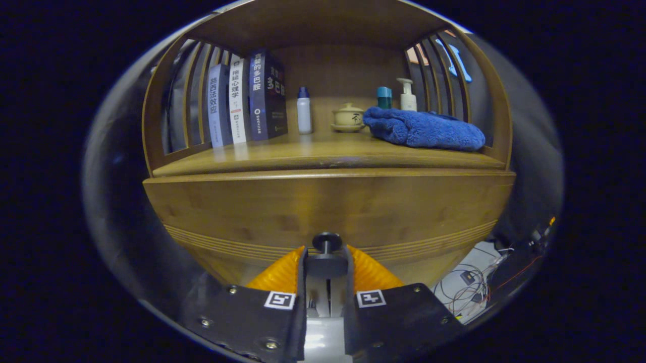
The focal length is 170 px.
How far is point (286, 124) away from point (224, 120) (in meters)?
0.179

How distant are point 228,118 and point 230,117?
0.018 m

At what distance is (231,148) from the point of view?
23.4 cm

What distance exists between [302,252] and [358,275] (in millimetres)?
53

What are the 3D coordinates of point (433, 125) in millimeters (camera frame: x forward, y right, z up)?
(157, 132, 88)

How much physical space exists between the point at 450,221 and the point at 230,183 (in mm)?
223

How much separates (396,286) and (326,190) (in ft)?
0.295

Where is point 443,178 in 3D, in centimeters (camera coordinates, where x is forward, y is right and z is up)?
(11.9, 10.3, 1.0)

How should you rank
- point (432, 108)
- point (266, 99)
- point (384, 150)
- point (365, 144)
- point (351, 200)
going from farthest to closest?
point (432, 108), point (266, 99), point (365, 144), point (384, 150), point (351, 200)

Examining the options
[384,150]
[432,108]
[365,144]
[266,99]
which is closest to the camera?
[384,150]

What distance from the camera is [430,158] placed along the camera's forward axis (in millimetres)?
130

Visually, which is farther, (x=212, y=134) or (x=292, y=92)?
(x=292, y=92)

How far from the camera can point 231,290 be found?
5.9 centimetres

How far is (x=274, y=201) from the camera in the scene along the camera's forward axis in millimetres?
126

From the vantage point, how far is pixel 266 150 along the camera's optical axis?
6.74 inches

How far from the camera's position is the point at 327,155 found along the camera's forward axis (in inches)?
5.19

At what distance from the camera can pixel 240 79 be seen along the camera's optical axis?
0.238m

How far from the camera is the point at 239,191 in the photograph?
0.122m

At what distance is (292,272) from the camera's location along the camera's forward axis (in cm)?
9.6

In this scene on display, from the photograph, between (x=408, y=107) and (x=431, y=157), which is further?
(x=408, y=107)

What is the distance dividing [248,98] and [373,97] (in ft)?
1.119

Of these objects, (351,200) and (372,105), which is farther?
(372,105)

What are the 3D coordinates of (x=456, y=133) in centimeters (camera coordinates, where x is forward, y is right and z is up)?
(15.9, 17.6, 8.5)
